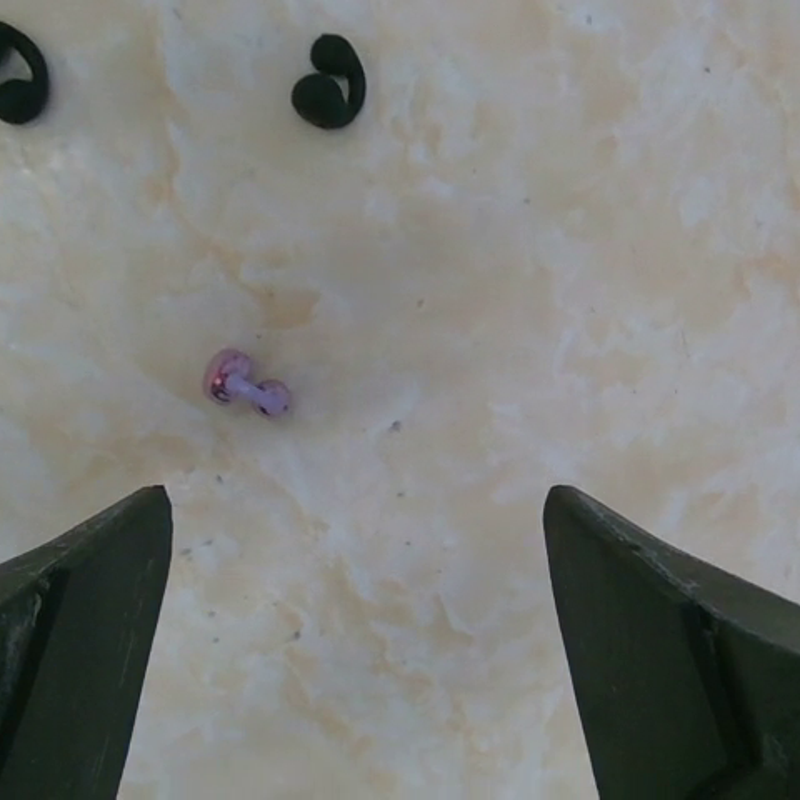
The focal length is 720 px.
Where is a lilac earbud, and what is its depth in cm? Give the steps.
Pixel: (232, 365)
Edge pixels: (207, 371), (288, 392)
Size in the image = √((288 − 207)² + (392 − 371)²) = 84 px
Real size ≈ 2.6 cm
Distance from the camera = focal length × real size / size in the image = 720 × 2.6 / 84 = 22.3 cm
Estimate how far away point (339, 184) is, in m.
0.235
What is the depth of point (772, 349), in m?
0.310
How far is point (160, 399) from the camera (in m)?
0.230
